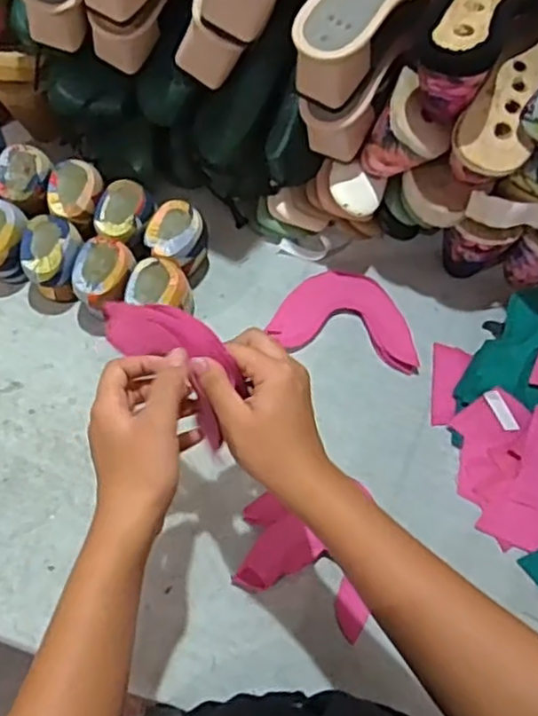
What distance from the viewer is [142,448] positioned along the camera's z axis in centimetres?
38.6

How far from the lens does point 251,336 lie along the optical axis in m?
0.468

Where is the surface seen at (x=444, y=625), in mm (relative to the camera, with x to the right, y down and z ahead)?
(94, 145, 378)

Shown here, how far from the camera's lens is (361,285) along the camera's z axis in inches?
26.87

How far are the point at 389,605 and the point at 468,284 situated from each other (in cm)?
39.7

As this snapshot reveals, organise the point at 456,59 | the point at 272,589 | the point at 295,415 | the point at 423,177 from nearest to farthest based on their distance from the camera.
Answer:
1. the point at 295,415
2. the point at 456,59
3. the point at 272,589
4. the point at 423,177

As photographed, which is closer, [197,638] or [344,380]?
[197,638]

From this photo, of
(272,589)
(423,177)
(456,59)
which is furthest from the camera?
(423,177)

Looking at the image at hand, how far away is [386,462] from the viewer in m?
0.619

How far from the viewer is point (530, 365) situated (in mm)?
639

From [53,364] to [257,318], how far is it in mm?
197

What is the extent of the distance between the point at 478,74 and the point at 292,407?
11.19 inches

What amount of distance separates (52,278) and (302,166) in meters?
0.255

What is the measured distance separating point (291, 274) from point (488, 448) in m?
0.245

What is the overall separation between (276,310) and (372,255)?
117 mm

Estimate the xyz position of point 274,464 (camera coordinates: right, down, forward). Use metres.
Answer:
(0.003, 0.066, 0.423)

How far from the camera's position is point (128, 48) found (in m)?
0.586

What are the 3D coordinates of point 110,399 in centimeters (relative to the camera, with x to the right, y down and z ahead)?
(-9.8, 2.6, 41.9)

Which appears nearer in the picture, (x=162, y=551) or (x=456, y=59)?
(x=456, y=59)

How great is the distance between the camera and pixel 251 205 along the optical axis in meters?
0.703

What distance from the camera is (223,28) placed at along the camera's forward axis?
1.713 ft

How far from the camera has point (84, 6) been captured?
548 millimetres
